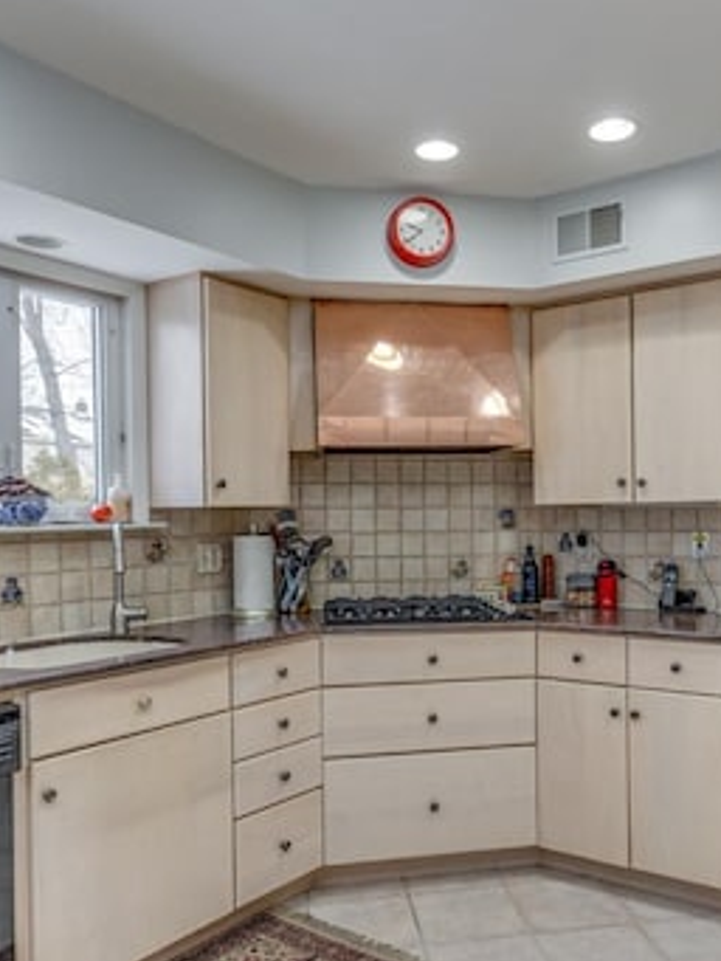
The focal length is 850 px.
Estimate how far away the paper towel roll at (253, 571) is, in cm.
328.1
